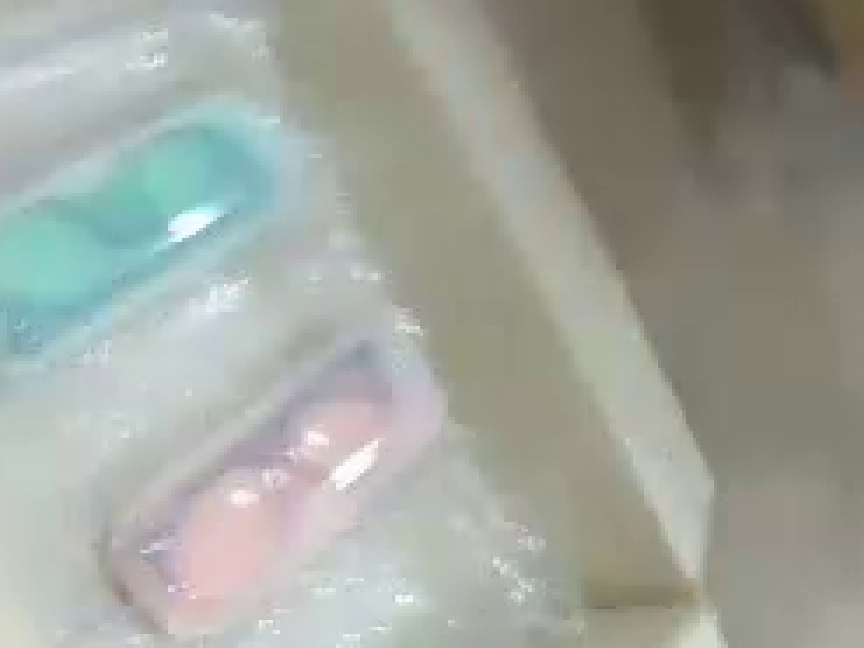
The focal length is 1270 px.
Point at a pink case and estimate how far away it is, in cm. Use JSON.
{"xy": [229, 523], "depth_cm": 52.4}
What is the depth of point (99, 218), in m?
0.480
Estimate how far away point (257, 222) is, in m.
0.533
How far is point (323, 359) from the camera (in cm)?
55.9
